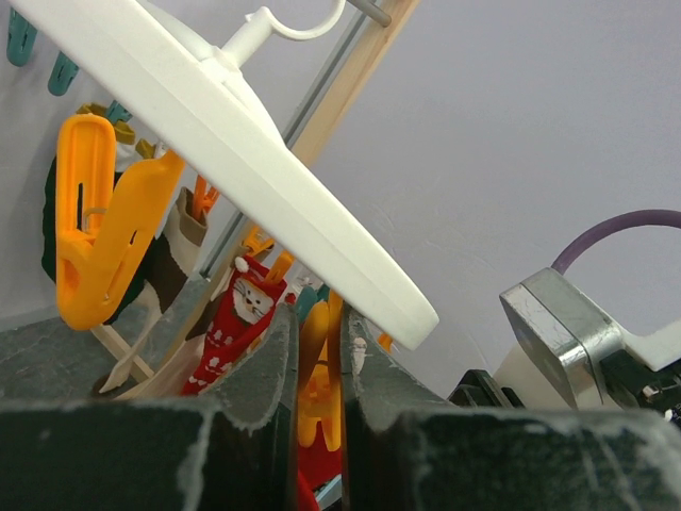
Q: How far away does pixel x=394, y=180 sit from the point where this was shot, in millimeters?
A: Roughly 755 millimeters
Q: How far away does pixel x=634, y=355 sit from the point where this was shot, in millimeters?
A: Roughly 153 millimeters
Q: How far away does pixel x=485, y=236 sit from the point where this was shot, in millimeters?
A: Roughly 701 millimeters
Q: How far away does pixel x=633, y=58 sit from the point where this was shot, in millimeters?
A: Roughly 588 millimeters
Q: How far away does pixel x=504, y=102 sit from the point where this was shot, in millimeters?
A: Roughly 663 millimeters
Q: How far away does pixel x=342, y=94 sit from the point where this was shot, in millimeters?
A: Roughly 430 millimeters
